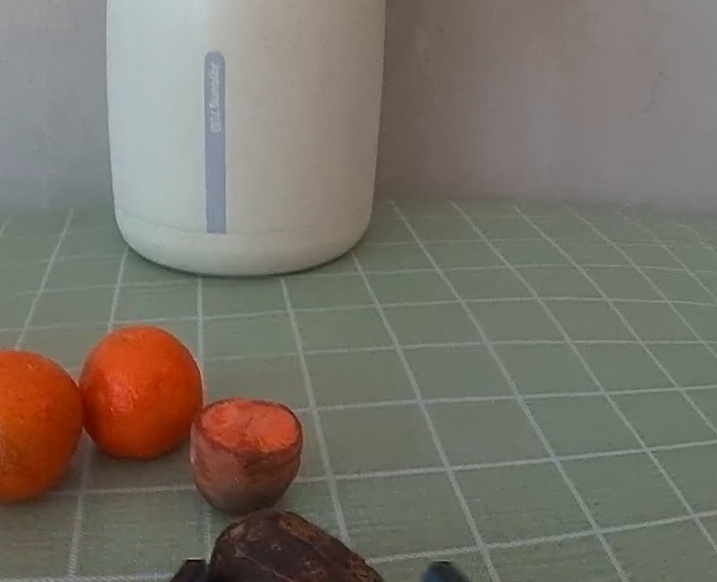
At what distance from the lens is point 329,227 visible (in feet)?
1.026

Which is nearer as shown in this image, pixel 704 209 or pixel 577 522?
pixel 577 522

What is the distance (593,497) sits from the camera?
7.79 inches

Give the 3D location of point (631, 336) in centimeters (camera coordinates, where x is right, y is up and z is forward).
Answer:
(11.7, -1.7, 28.9)

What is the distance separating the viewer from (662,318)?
30.7cm

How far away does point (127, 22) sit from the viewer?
0.273 m

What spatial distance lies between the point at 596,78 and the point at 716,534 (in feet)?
1.063

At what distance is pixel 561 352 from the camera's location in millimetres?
272

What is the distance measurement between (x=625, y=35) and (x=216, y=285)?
12.18 inches

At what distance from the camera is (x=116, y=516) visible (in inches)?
6.95

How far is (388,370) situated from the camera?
0.251m

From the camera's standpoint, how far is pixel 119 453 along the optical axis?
0.191 metres

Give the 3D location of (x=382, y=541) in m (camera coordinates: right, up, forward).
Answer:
(0.007, -0.065, 0.176)

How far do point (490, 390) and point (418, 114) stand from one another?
0.226m

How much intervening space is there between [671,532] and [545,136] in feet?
1.007

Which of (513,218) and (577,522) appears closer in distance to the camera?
(577,522)

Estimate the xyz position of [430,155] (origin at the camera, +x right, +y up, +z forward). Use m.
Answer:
(0.044, 0.084, 0.432)

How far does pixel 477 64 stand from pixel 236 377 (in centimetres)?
26.6

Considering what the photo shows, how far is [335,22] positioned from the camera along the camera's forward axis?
0.277 m

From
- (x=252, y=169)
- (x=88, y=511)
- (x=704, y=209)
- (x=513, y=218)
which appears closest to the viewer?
(x=88, y=511)

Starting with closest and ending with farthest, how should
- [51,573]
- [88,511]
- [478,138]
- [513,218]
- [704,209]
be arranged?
[51,573] < [88,511] < [513,218] < [478,138] < [704,209]

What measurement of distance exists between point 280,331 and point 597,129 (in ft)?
0.933

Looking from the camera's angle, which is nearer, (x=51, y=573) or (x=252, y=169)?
(x=51, y=573)
